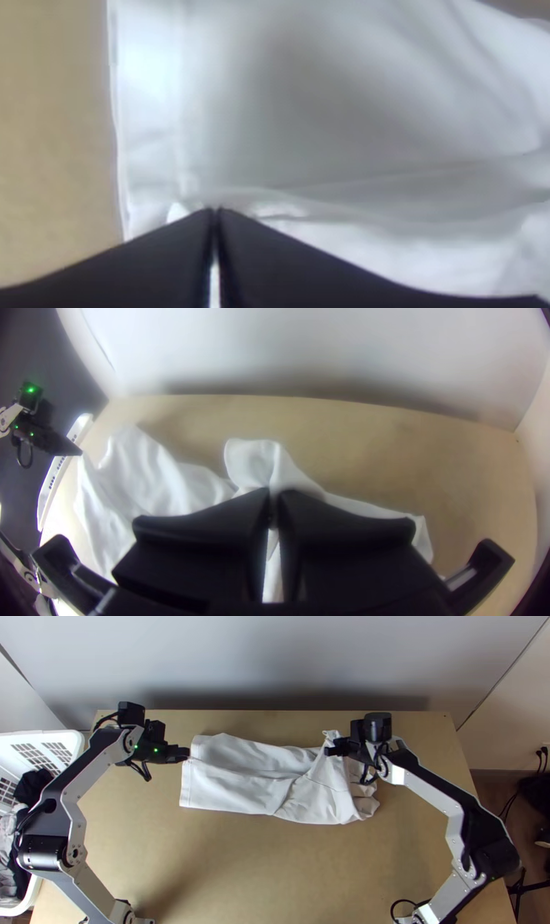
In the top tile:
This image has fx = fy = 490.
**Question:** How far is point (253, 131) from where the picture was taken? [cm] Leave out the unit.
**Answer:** 17.6

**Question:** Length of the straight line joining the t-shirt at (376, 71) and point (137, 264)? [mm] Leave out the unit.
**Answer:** 158

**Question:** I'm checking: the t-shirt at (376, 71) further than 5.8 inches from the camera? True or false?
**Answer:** true

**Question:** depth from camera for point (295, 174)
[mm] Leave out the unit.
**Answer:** 185

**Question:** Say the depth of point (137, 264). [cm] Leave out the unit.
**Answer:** 6.9

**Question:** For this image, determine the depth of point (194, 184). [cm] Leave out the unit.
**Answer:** 16.6

